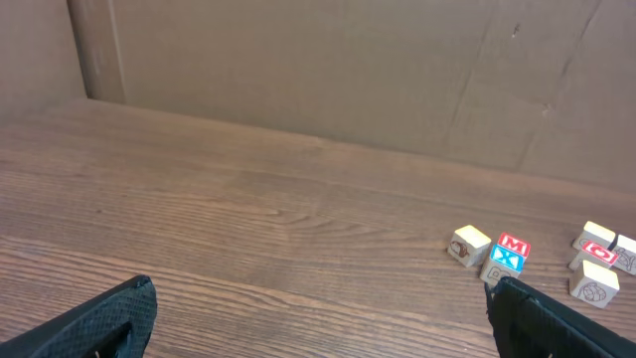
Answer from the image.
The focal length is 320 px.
What's the approach distance from the fingertips to the red-edged block located at (511, 243)? Measure in mm. Leave out the unit.

217

lateral offset of the pale block located at (594, 287) from the gripper fingers? Measure in mm. Leave out the unit. Use signs: + is left.

-280

If we only count the gripper's forward direction, how far is the pale block located at (594, 287) from the fingertips? Measure in mm. Leave out the unit.

173

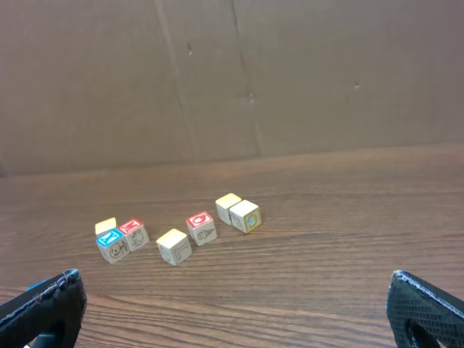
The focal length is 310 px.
What's the approach distance from the fingertips to the red-edged block located at (132, 228)? Measure in mm. Leave out the unit.

296

lateral offset of the red-edged block located at (132, 228) from the gripper fingers? Measure in mm. Leave out the unit. Count left as positive.

145

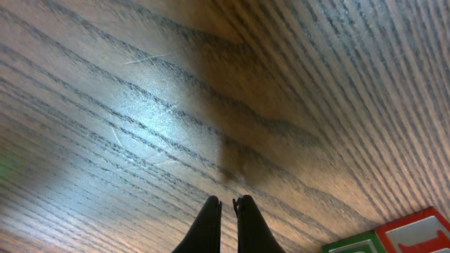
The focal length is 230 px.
What's the approach distance from the fingertips to the green-edged block located at (363, 242)? Measure in mm. Leave out the unit.

8

lateral offset of the red-edged block located at (416, 234) from the gripper fingers? Measure in mm. Leave out the unit. Use signs: + is left.

-90

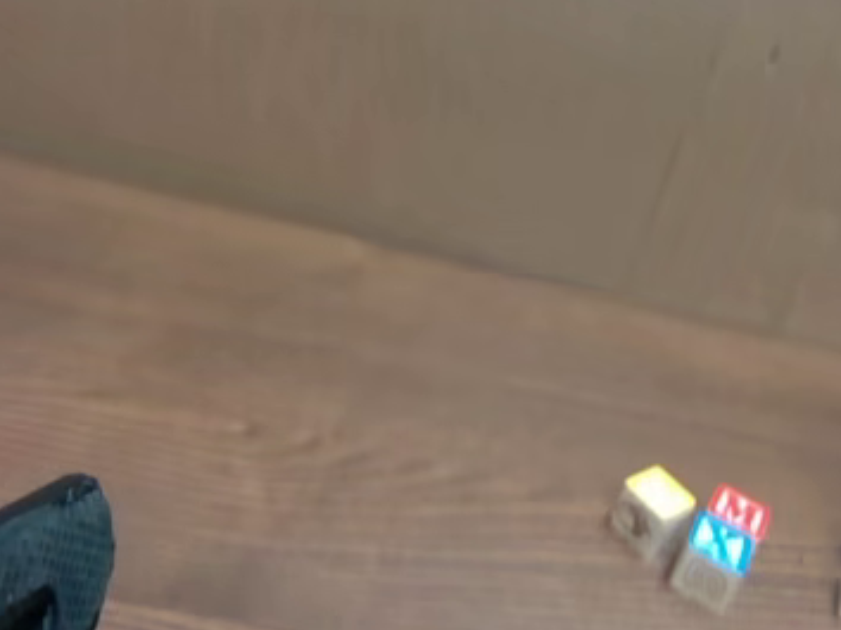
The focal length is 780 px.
What's the approach distance from the fingertips to the red-edged block located at (740, 509)? Measure in mm. Leave out the unit.

243

lateral offset of the red-edged block located at (740, 509) from the gripper fingers? Measure in mm. Leave out the unit. Use signs: + is left.

-130

